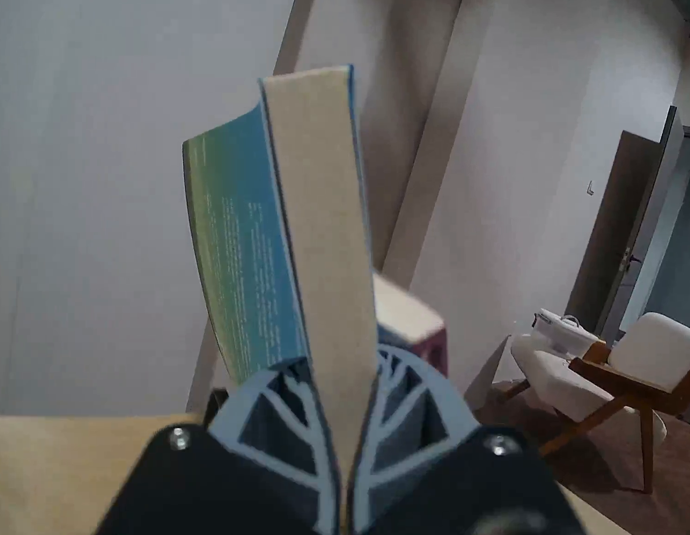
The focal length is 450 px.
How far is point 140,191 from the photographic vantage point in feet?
3.640

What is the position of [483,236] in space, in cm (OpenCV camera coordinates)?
(60.6, -12.7, 193.7)

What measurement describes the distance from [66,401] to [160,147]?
2.504 ft

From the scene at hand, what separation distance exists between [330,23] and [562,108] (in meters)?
1.228

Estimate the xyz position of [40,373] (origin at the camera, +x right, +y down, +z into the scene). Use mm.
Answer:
(-823, 298, 1151)

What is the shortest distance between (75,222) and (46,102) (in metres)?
0.325

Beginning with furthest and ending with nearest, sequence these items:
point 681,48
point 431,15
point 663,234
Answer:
point 663,234 > point 681,48 > point 431,15

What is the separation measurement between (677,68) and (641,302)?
2.582 meters

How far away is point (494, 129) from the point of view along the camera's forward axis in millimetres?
1758

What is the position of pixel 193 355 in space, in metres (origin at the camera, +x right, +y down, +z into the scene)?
(-0.459, 0.270, 1.358)

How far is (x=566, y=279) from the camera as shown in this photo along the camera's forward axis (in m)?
3.009

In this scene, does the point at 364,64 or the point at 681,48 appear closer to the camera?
the point at 364,64

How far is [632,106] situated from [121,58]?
324.9 centimetres

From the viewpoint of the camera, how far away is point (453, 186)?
172.9 cm

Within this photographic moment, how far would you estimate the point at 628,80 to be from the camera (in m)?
2.722

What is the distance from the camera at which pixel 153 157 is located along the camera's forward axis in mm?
1096

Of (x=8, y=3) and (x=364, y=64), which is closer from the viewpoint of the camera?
(x=8, y=3)

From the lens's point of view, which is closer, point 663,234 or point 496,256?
point 496,256

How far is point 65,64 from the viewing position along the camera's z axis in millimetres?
933

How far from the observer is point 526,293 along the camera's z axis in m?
2.707

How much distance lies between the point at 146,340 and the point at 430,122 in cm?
130.9

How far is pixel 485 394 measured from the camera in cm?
237.8

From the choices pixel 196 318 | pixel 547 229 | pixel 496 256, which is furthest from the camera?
pixel 547 229
